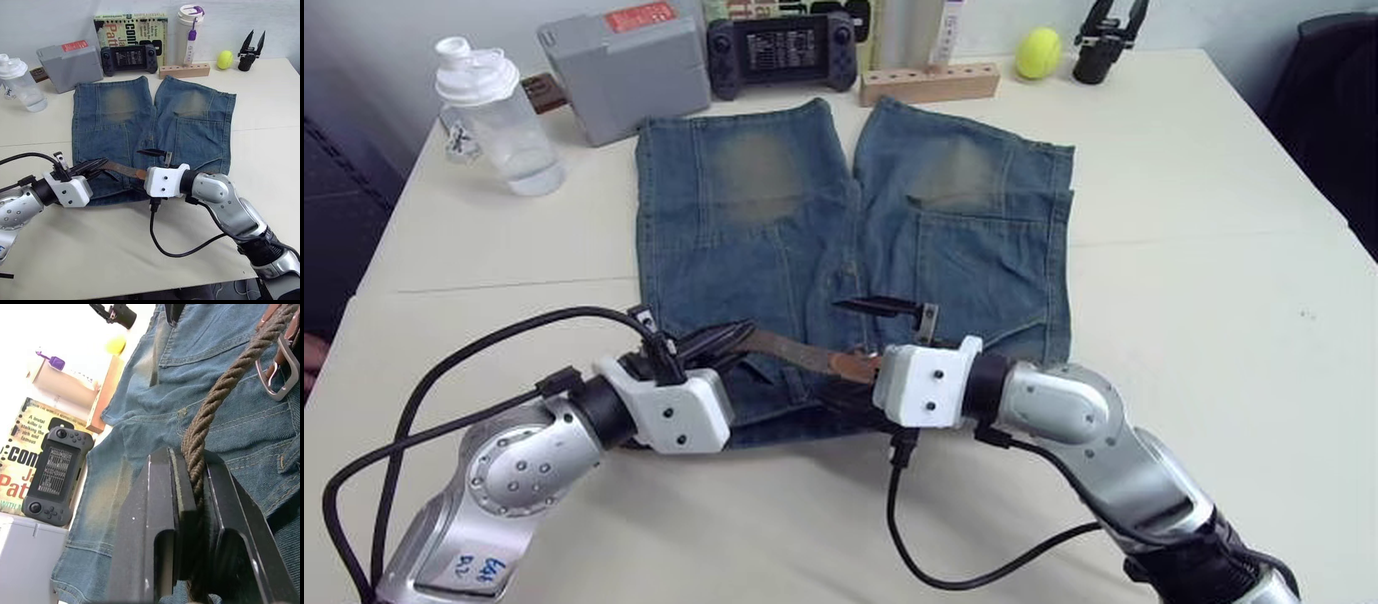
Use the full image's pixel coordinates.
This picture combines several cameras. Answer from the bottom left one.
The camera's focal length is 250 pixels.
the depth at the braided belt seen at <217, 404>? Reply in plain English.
In camera coordinates, the braided belt seen at <217, 404> has a depth of 0.075 m.
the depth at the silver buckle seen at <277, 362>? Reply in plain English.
In camera coordinates, the silver buckle seen at <277, 362> has a depth of 0.163 m.
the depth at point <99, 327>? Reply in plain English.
In camera coordinates, point <99, 327> has a depth of 0.730 m.
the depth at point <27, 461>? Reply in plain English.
In camera coordinates, point <27, 461> has a depth of 0.569 m.
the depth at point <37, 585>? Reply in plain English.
In camera coordinates, point <37, 585> has a depth of 0.434 m.
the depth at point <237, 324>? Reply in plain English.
In camera coordinates, point <237, 324> has a depth of 0.262 m.
